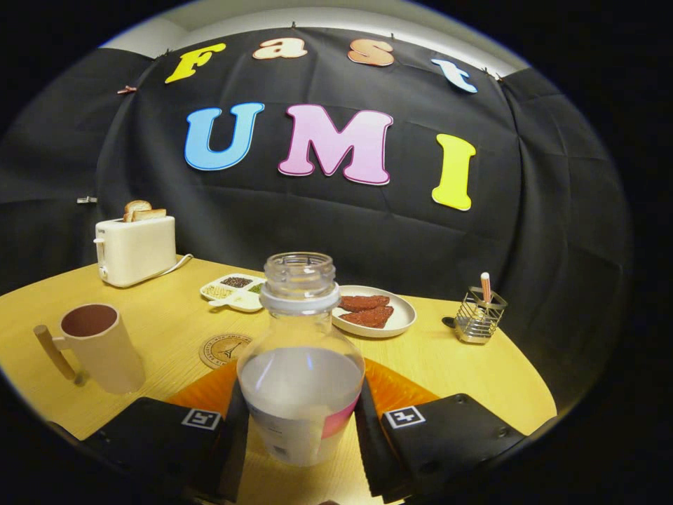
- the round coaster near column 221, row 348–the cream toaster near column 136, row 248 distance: 36 centimetres
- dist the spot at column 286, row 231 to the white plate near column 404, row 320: 46 centimetres
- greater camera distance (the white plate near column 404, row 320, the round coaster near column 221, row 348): The white plate
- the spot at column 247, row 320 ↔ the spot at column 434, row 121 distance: 87 centimetres
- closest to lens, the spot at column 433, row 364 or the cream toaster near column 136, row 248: The spot at column 433, row 364
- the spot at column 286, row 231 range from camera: 69 centimetres
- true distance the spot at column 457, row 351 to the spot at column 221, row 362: 36 centimetres
